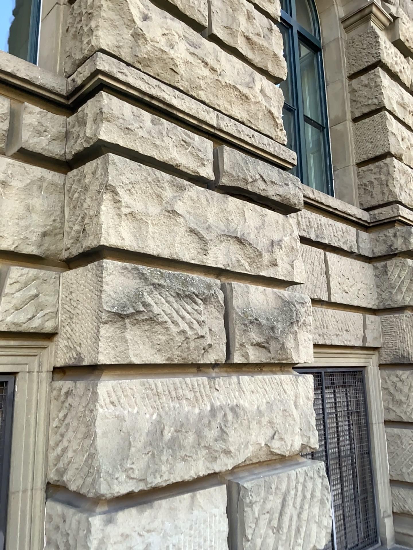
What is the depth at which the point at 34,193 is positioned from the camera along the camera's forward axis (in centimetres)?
217

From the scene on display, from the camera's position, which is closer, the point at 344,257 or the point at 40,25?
the point at 40,25

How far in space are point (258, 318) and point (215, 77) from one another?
1503 mm

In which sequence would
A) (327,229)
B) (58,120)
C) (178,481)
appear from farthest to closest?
(327,229) → (58,120) → (178,481)

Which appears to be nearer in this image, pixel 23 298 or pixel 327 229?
pixel 23 298

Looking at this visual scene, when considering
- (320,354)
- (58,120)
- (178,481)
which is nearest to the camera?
(178,481)

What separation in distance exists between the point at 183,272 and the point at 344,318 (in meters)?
2.15

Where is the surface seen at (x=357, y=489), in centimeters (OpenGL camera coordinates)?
(133, -194, -401)

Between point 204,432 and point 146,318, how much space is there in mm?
618

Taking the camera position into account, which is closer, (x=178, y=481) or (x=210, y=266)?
(x=178, y=481)

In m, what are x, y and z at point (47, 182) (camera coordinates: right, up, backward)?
(-0.77, 0.42, -2.23)

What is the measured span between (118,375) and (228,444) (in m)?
0.65

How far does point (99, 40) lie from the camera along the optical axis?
2.29 metres

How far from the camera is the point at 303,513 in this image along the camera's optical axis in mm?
2482

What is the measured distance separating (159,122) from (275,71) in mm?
1356

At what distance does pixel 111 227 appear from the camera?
2.04m

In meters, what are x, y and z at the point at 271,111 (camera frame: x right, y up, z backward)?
(0.45, 1.09, -3.17)

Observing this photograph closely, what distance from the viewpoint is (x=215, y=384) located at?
2.30m

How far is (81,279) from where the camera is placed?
2.03 m

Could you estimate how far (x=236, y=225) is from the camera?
2.62m

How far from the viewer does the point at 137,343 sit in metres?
1.96

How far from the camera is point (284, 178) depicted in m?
3.05

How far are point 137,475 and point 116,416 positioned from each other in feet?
0.80
